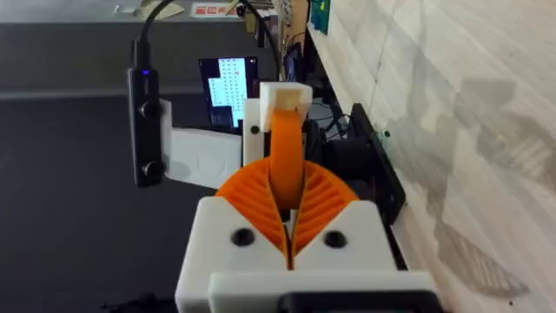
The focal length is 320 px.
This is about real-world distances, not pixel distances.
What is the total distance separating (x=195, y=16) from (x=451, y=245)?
3.406 m

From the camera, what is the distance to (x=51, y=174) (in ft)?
8.006

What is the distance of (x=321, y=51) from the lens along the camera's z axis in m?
0.770

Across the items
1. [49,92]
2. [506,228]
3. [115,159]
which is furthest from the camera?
[49,92]

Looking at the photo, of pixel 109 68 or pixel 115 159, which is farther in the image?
pixel 109 68

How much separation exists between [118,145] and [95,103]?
814mm

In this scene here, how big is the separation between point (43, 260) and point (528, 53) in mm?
2431

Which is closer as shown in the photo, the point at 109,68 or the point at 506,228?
the point at 506,228

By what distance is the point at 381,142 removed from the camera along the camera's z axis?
45.9 cm

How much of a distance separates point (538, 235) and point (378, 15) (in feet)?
1.125

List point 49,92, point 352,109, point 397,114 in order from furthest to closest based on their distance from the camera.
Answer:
point 49,92, point 352,109, point 397,114

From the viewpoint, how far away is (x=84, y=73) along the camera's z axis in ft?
11.147

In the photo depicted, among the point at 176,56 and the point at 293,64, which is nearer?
the point at 293,64

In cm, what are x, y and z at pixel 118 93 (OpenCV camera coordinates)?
(-183.3, -66.0, 357.3)

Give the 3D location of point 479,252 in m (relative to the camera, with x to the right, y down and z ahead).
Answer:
(0.172, 0.088, 0.276)

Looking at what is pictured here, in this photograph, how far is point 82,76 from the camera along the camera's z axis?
134.96 inches

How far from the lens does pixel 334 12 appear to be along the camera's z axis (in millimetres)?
645

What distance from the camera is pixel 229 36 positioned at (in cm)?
322.6

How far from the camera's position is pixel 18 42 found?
3133 millimetres

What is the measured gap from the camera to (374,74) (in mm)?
471

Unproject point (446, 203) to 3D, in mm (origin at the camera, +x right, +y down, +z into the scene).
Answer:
(165, 52, 317)

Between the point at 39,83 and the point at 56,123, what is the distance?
89.5cm

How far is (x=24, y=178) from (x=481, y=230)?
3.008 meters
